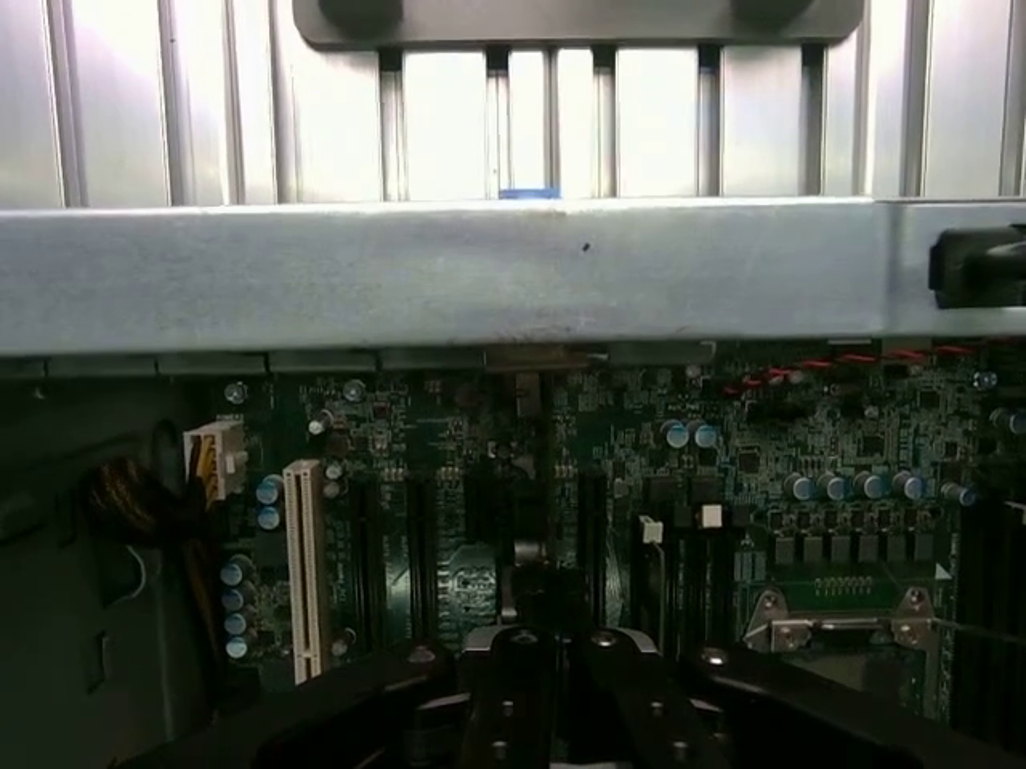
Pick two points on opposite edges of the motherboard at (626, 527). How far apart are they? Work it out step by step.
Physical size ~ 27.2 cm
Opposite edges: (222, 523), (958, 531)
Size in pixels = sqrt((958 - 222)**2 + (531 - 523)**2) = 736 px
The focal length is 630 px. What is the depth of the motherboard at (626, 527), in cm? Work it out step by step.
Depth = focal length * physical size / size in pixels = 630 * 27.2 / 736 = 23.3 cm
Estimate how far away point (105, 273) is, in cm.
7.2
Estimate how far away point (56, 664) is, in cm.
15.5
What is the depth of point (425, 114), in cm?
23.5
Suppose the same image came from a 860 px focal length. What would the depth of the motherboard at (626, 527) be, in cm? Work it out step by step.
Depth = focal length * physical size / size in pixels = 860 * 27.2 / 736 = 31.8 cm
